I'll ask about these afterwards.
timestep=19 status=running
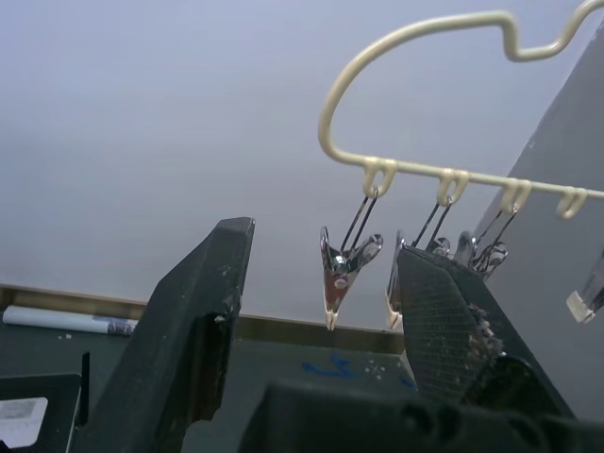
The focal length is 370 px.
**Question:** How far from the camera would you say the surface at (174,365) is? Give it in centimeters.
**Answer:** 7.7 cm.

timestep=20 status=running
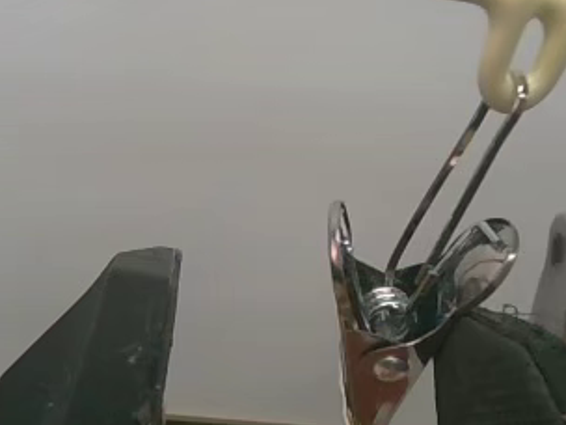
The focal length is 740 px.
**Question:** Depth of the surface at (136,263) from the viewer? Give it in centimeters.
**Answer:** 9.0 cm.

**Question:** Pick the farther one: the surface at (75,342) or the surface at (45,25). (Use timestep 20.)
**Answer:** The surface at (45,25).

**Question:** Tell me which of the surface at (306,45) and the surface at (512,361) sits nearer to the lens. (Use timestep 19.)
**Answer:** The surface at (512,361).

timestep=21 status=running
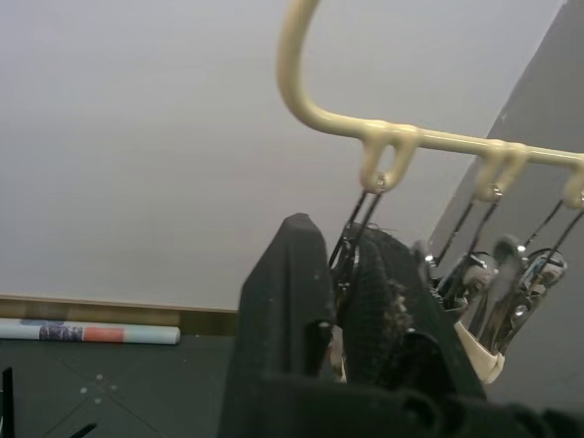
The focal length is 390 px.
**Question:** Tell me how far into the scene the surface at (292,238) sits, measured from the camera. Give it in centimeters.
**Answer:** 8.1 cm.

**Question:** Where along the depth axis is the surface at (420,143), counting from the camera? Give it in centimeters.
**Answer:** 12.1 cm.

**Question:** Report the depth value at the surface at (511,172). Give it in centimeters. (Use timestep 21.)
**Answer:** 15.3 cm.

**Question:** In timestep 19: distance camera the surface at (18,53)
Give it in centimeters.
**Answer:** 59.5 cm.

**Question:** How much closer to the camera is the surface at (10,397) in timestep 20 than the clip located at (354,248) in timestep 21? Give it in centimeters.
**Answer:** 2.1 cm.

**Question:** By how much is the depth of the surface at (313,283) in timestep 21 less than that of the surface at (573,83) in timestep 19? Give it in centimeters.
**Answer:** 65.0 cm.

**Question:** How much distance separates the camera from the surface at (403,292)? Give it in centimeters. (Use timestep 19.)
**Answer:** 10.1 cm.

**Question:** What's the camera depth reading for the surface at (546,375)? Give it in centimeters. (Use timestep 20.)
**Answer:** 7.7 cm.

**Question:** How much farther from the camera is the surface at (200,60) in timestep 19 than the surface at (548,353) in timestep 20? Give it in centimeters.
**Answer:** 55.7 cm.

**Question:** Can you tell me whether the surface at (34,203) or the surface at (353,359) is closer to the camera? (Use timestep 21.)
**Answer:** The surface at (353,359).

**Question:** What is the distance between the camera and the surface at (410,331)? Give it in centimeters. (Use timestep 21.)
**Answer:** 6.5 cm.

